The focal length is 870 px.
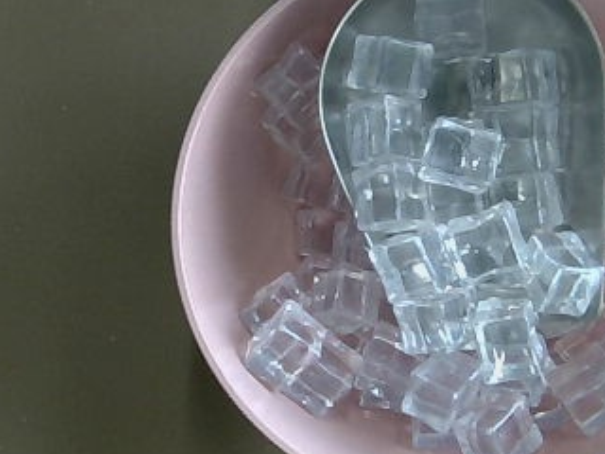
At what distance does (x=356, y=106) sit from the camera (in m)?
0.318

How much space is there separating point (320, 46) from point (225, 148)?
0.178 ft

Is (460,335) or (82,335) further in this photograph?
(82,335)

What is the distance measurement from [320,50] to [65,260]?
0.157 meters

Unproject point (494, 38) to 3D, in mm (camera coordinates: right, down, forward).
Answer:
(69, -67, 313)

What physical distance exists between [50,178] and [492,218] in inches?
8.29

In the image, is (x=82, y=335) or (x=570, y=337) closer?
(x=570, y=337)

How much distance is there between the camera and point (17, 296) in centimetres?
40.3

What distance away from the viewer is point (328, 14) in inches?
12.87

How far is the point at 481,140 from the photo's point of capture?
30.9 centimetres

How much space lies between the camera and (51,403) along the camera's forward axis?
39.8 centimetres

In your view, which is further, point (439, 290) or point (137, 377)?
point (137, 377)

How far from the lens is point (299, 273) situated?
37.2 cm

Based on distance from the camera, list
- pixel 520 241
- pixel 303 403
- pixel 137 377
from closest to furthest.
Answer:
pixel 520 241, pixel 303 403, pixel 137 377

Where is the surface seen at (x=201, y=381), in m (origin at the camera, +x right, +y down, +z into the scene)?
(-0.046, 0.070, 0.397)

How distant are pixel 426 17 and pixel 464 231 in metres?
0.077

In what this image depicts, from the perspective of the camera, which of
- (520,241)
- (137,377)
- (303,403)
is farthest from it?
(137,377)

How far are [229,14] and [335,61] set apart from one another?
11.9cm

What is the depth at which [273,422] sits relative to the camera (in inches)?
11.97

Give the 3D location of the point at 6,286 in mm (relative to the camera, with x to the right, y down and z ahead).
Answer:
(-136, 27, 403)

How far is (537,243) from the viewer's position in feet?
1.013

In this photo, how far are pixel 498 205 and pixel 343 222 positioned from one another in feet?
0.245

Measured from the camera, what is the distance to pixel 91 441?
0.396 m
